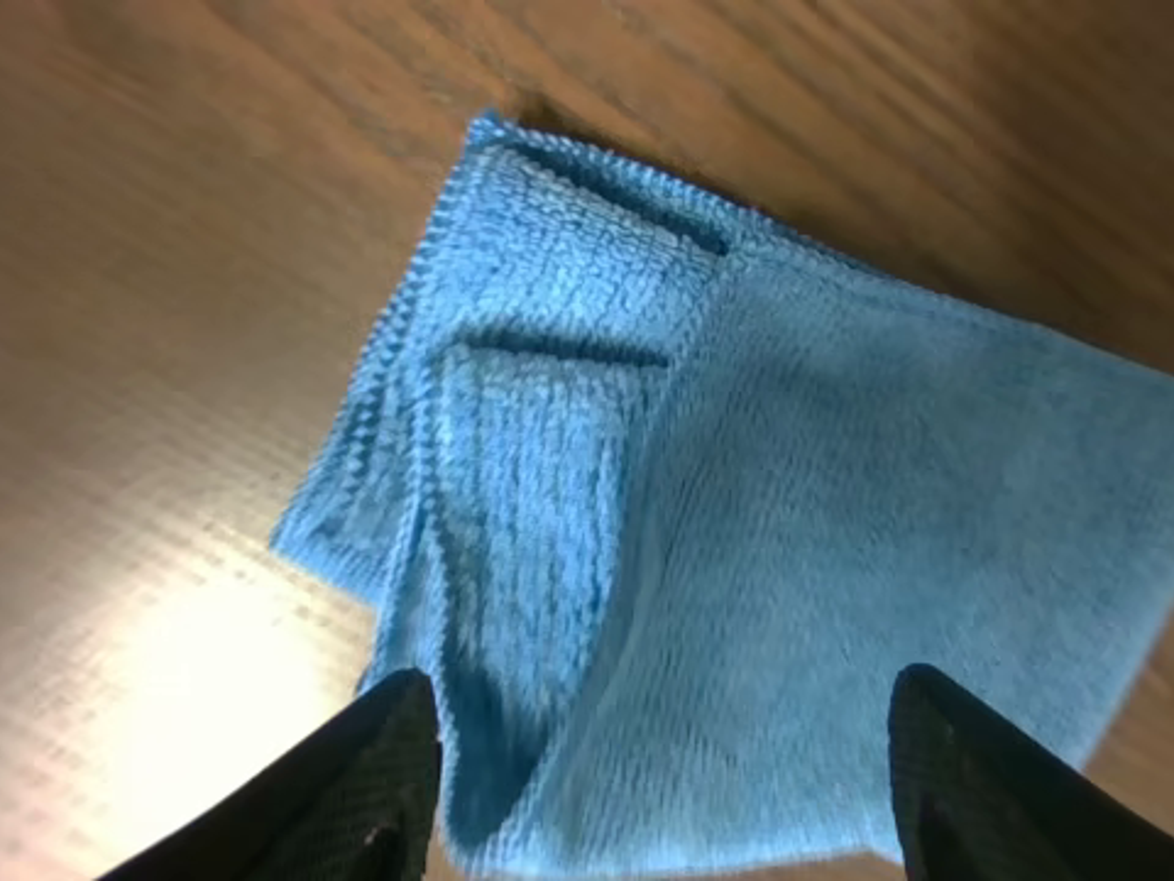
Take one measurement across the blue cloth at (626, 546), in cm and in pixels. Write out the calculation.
True size ≈ 17.0 cm
Edge pixels: (334, 429), (1099, 736)
Size in pixels = √((1099 − 334)² + (736 − 429)²) = 824 px
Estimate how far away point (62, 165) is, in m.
0.157
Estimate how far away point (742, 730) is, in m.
0.150
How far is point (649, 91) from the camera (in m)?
0.165
